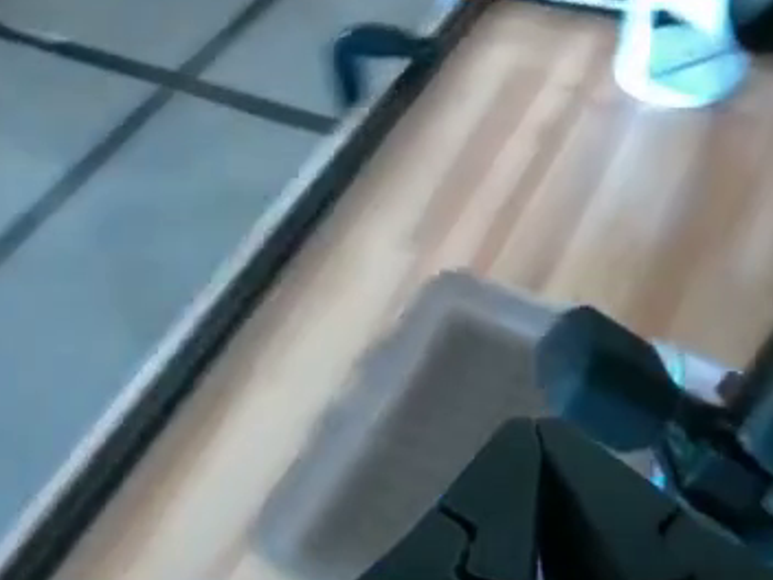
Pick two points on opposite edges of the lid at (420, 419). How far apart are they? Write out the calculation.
Physical size: about 24.0 cm
Edge pixels: (286, 575), (530, 294)
Size in the image = sqrt((530 - 286)^2 + (575 - 294)^2) = 372 px
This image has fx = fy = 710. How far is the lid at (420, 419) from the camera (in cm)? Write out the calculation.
Distance from the camera = focal length * physical size / size in the image = 710 * 24.0 / 372 = 45.8 cm
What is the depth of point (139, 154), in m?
1.899
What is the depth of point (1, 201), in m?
1.840
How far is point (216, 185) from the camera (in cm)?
180.7
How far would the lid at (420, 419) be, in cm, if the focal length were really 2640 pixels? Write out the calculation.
Distance from the camera = focal length * physical size / size in the image = 2640 * 24.0 / 372 = 170.3 cm
